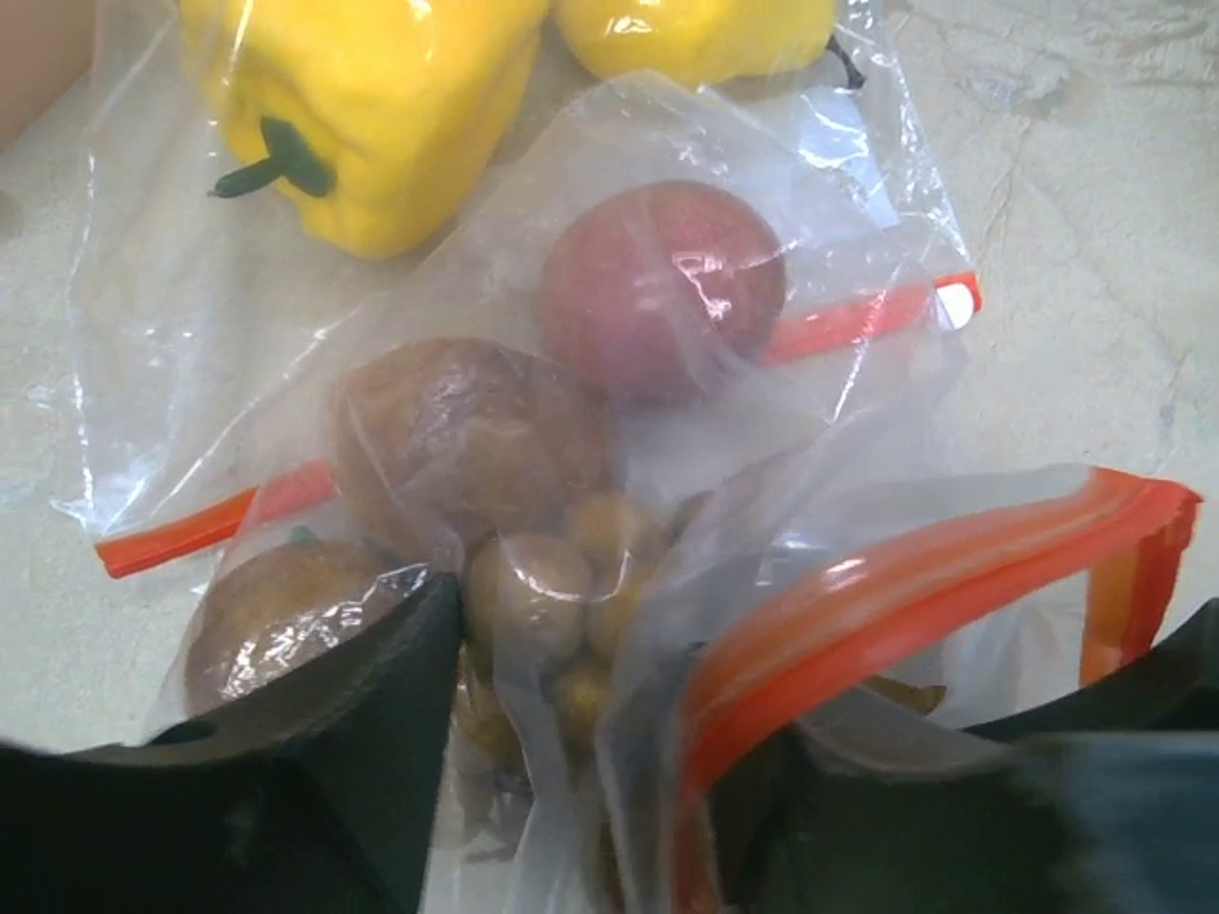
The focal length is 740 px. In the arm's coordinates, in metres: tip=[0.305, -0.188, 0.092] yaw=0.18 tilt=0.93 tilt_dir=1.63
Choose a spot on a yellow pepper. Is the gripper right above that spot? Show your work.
Yellow pepper: at (699, 42)
Spot straight below the gripper: (578, 588)
Error right in the picture ≈ 0.033 m
Error up in the picture ≈ 0.135 m
Picture right, in the arm's axes = (cos(yaw), sin(yaw)) = (cos(0.18), sin(0.18)) = (0.984, 0.179)
Picture up, in the arm's axes = (-sin(yaw), cos(yaw)) = (-0.179, 0.984)
Move = error right · picture right + error up · picture up = 0.033 · (0.984, 0.179) + 0.135 · (-0.179, 0.984) = (0.008, 0.139) m
Goal = tip + move = (0.305, -0.188) + (0.008, 0.139) = (0.313, -0.049) m
Distance to move = √(0.008² + 0.139²) = 0.139 m
Lined up (within 0.02 m)? 0.139 ≥ 0.02, so no
